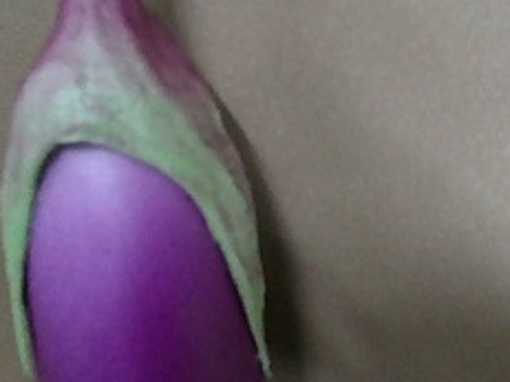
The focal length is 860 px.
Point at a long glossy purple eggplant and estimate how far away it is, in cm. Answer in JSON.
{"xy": [126, 199], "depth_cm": 11.2}
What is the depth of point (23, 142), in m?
0.115
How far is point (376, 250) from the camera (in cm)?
14.8
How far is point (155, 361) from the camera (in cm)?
11.3
